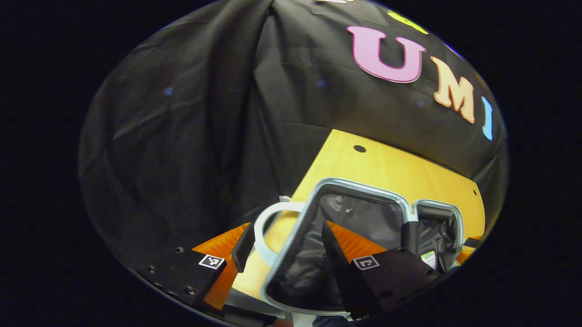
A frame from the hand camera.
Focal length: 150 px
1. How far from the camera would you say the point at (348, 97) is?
Estimated at 20.6 in.
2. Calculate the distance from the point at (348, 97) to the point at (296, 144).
Estimated: 15.5 in.
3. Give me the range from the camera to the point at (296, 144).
Depth: 30.8 in.
